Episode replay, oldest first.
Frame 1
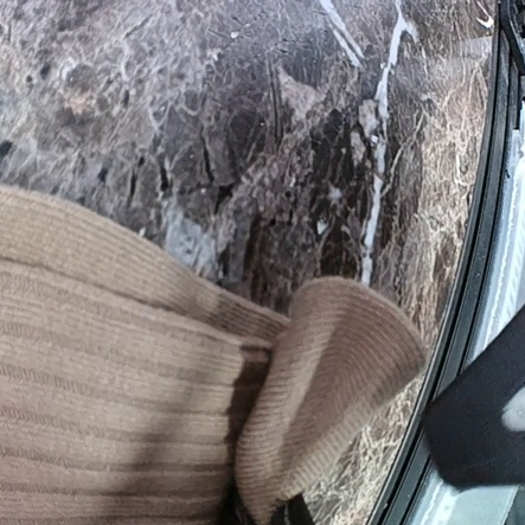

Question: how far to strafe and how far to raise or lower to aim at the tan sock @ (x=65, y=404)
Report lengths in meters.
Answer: Left by 0.035 m, up by 0.043 m

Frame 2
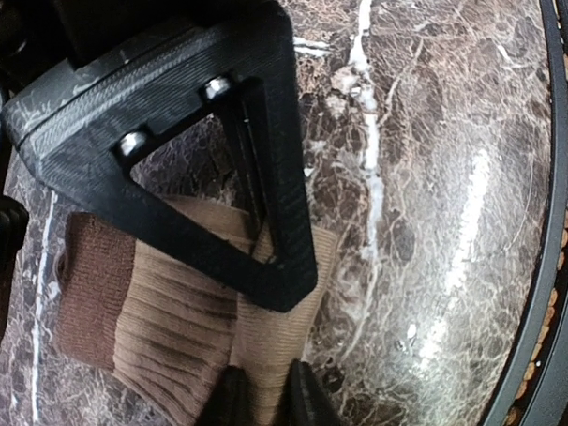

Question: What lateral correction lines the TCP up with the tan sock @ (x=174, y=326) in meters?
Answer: Left by 0.035 m

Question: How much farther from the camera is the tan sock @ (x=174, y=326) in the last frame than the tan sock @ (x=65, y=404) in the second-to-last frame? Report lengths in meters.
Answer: 0.050 m

